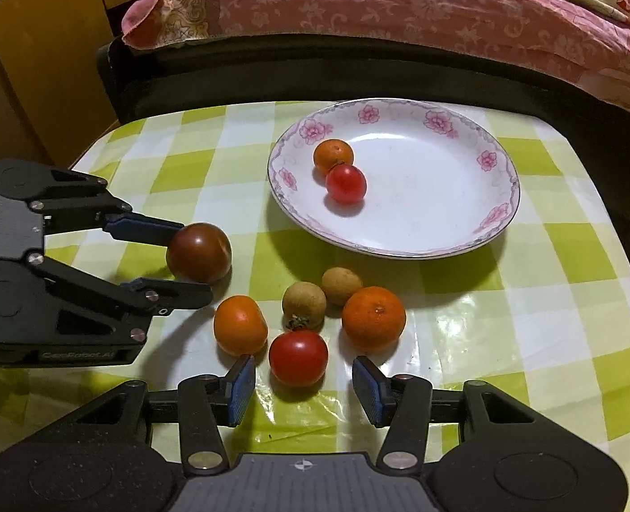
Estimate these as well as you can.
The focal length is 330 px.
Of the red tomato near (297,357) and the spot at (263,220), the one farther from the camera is the spot at (263,220).
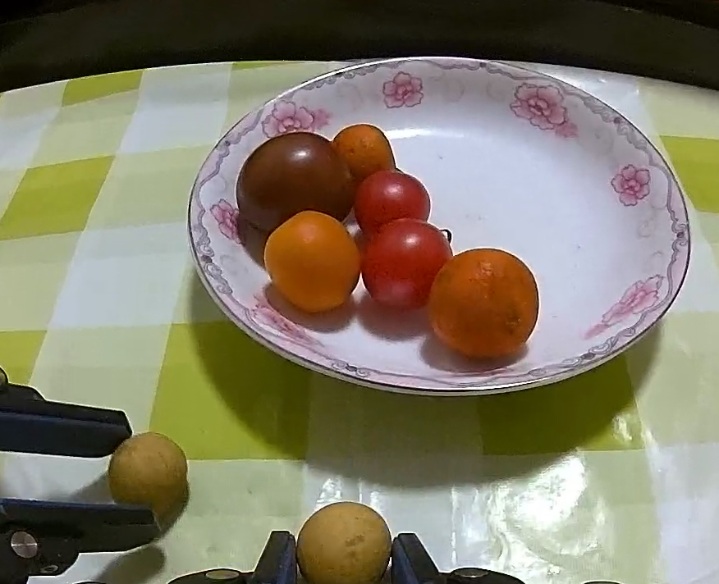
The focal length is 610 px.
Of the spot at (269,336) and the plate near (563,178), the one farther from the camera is the plate near (563,178).
